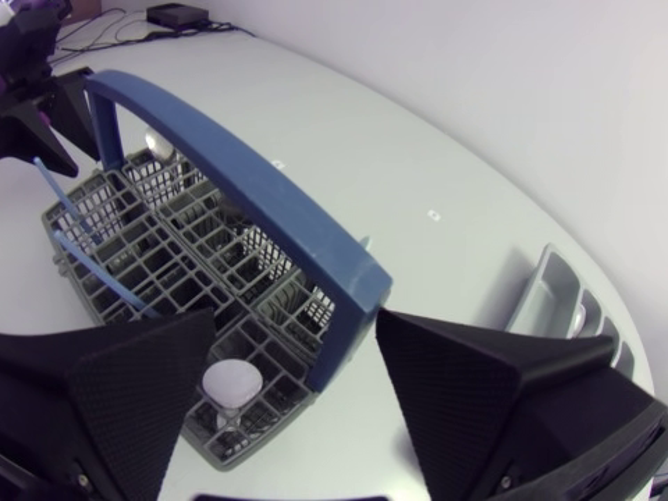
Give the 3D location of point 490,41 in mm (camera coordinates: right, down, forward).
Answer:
(310, -384, 446)

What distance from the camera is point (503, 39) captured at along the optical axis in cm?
43.0

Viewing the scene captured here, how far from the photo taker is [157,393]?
0.063m

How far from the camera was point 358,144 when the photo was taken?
50.1cm

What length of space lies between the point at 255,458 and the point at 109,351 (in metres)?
0.230

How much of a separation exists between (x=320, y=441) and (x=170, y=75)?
684 millimetres

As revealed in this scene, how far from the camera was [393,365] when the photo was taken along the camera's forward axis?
99 millimetres

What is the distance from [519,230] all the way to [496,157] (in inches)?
7.41

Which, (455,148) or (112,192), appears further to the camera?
(455,148)

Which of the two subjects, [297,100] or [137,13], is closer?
[297,100]

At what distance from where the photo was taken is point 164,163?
0.671 ft

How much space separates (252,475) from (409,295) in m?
0.246

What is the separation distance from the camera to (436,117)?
619mm

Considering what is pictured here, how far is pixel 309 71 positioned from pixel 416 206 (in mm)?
436

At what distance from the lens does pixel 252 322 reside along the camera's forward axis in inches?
6.29

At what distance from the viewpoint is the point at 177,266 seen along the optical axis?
170mm

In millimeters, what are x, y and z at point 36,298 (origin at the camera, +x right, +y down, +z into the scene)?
(-309, 57, 220)

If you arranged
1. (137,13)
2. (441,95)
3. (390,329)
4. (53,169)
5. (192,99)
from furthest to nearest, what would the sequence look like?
(137,13)
(441,95)
(192,99)
(53,169)
(390,329)

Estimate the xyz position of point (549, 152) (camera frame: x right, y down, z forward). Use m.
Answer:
(0.435, -0.185, 0.503)

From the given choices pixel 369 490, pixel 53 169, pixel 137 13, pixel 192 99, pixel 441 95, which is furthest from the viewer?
pixel 137 13

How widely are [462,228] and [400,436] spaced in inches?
12.01

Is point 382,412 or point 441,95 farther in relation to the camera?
point 441,95

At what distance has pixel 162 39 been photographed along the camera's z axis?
0.645m
